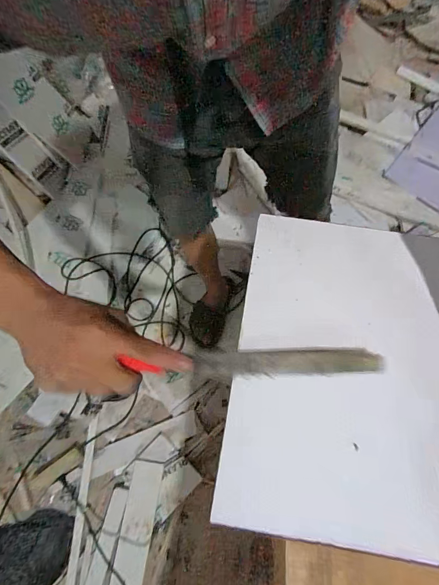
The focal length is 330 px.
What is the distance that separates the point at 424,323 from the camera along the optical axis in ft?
1.100

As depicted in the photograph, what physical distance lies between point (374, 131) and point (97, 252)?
126.9 centimetres

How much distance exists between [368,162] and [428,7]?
3.231 ft

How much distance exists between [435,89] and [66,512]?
2.222m

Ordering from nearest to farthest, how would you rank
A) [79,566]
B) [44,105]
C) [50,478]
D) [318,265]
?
[318,265], [79,566], [50,478], [44,105]

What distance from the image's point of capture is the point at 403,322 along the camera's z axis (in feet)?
1.118

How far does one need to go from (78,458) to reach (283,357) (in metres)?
0.928

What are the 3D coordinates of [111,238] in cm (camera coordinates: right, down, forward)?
(-39.4, -19.1, 122.8)

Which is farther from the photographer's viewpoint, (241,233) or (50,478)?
(241,233)

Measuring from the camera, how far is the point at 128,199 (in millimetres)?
1246

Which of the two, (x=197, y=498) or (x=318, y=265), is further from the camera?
(x=197, y=498)

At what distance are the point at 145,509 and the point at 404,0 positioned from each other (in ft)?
8.115

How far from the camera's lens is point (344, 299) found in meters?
0.358

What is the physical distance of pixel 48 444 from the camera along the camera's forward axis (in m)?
0.991

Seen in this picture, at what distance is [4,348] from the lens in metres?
1.179

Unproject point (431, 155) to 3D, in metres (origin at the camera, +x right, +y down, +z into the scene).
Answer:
(0.859, -0.549, 1.354)

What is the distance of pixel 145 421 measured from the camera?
1024mm

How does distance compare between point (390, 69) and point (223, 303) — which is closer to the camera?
point (223, 303)

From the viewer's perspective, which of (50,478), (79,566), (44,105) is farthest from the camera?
(44,105)

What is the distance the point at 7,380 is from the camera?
42.33 inches

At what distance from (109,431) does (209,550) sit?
444mm

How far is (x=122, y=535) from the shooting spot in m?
0.878

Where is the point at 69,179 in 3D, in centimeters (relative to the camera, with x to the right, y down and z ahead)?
(-55.2, -41.0, 125.0)
